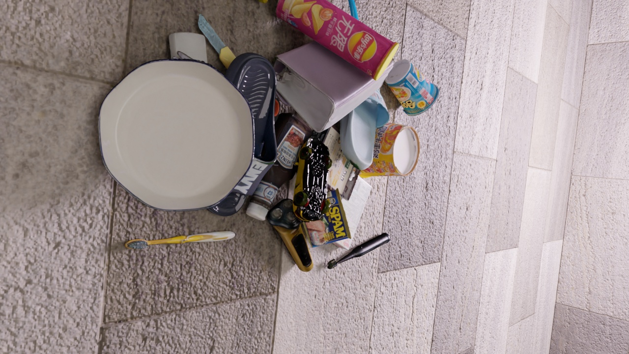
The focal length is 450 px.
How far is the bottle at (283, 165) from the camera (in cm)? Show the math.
Edge pixels: (298, 114), (254, 218)
Physical size parallel to the image plane ≈ 20.3 cm
Size in the image = sqrt((298 - 254)^2 + (218 - 114)^2) = 113 px
Depth = focal length * physical size / size in the image = 450 * 20.3 / 113 = 80.8 cm
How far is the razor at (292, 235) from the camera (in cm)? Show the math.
Edge pixels: (278, 202), (306, 271)
Physical size parallel to the image plane ≈ 14.2 cm
Size in the image = sqrt((306 - 278)^2 + (271 - 202)^2) = 74 px
Depth = focal length * physical size / size in the image = 450 * 14.2 / 74 = 86.4 cm
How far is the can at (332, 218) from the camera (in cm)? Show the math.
Edge pixels: (328, 191), (340, 240)
Physical size parallel to the image plane ≈ 9.9 cm
Size in the image = sqrt((340 - 328)^2 + (240 - 191)^2) = 50 px
Depth = focal length * physical size / size in the image = 450 * 9.9 / 50 = 89.1 cm
